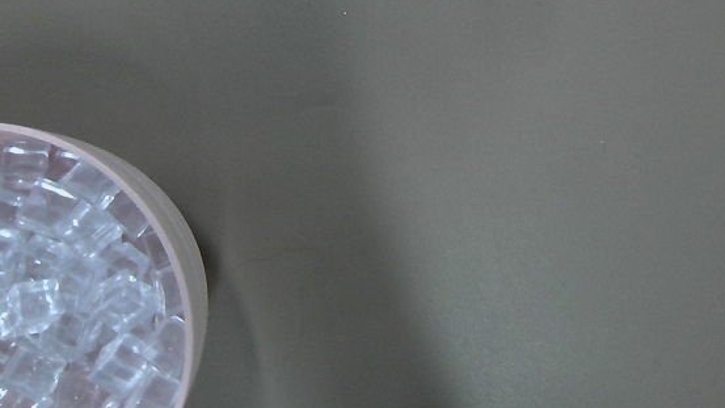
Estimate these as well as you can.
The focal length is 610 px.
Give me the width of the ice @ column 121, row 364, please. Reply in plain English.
The ice @ column 121, row 364 has a width of 0.025 metres.
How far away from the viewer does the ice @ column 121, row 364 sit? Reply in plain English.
The estimated depth of the ice @ column 121, row 364 from the camera is 0.322 metres.
